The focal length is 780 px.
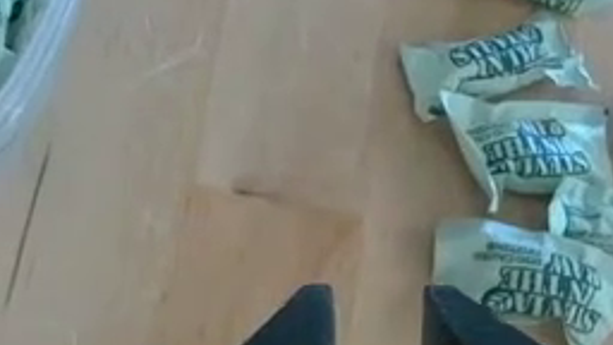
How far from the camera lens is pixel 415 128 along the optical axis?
209 mm

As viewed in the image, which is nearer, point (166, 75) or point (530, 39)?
point (166, 75)

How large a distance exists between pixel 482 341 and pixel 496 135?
5.02 inches

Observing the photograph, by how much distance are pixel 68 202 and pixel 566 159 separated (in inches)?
5.05

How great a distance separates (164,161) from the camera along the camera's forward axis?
0.623 feet

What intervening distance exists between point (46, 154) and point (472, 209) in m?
0.108

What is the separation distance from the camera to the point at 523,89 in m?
0.218

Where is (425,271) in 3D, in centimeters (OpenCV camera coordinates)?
(3.0, 2.5, 19.8)

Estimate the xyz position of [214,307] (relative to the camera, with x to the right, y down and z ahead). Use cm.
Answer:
(-2.1, 3.2, 18.2)

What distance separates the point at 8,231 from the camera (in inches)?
6.93

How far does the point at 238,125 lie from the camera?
0.648ft

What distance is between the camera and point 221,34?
203mm

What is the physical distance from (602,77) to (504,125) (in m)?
0.044

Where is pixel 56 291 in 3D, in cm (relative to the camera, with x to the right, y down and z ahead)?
(-5.6, 2.7, 17.5)

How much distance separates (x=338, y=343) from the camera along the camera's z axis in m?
0.187

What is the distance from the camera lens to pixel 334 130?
0.667 feet

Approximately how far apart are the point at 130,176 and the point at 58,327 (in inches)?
1.51

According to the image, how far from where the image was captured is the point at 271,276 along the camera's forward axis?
0.188 metres

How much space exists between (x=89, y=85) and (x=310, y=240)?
0.215 feet

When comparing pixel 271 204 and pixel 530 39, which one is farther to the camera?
pixel 530 39
